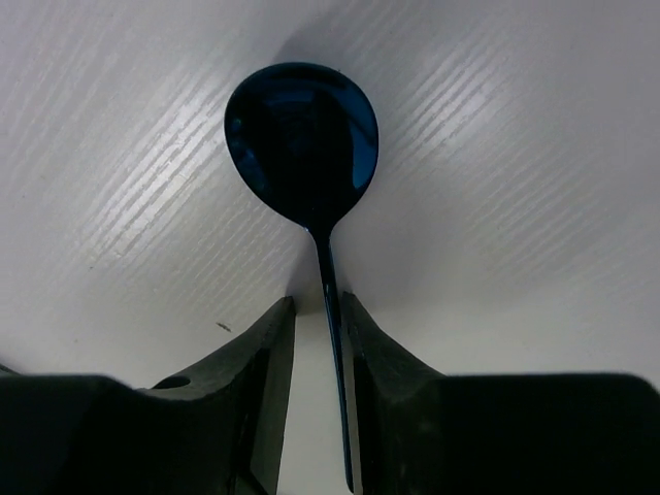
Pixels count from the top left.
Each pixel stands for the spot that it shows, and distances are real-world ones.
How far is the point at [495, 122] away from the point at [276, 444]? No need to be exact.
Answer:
11 cm
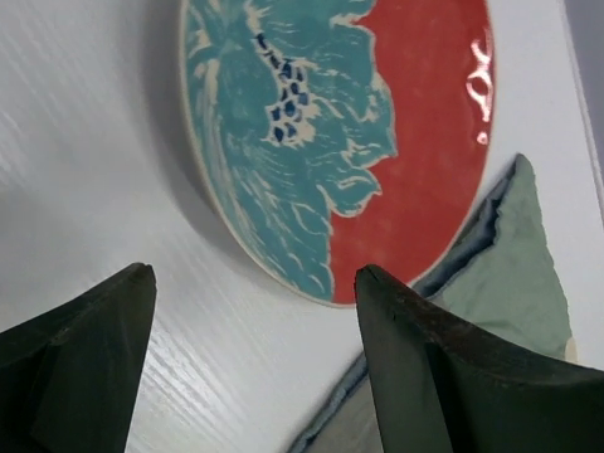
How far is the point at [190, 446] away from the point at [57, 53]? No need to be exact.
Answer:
17 cm
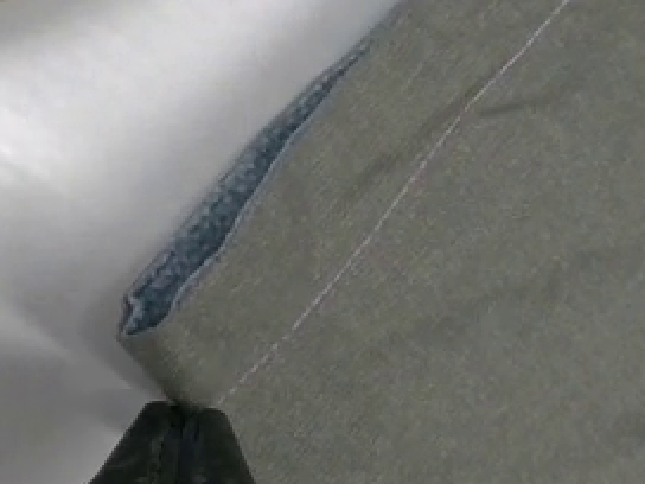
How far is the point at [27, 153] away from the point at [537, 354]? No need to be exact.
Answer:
11 cm
